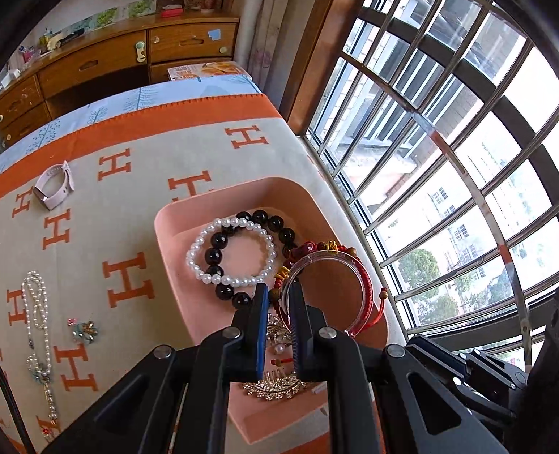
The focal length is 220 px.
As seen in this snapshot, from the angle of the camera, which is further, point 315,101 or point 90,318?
point 315,101

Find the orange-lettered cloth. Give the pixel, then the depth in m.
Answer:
(131, 213), 0.187 m

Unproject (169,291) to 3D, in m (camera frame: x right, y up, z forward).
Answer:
(-0.092, -0.054, 0.165)

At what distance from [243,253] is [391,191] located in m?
0.552

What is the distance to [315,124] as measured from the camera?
0.803 meters

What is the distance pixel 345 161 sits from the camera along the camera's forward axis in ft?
2.296

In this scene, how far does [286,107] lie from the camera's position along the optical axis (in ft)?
2.476

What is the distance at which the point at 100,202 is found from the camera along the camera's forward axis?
0.597 feet

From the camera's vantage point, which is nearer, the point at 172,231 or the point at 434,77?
the point at 172,231

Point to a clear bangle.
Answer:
(325, 254)

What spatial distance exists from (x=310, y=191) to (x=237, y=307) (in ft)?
0.505

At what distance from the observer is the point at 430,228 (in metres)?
0.460

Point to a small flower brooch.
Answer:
(84, 330)

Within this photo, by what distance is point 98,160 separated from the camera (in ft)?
0.672

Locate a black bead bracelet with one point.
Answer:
(275, 222)

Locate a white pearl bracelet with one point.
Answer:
[202,275]

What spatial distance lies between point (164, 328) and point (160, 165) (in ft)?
0.577

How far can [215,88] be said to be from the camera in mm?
328

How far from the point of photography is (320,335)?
0.075m

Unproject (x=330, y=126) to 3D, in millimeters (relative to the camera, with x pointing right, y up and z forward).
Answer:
(179, 353, 713)

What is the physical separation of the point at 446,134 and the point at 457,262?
29.5 cm

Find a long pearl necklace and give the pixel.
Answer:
(37,304)

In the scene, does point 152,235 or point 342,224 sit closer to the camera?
point 152,235
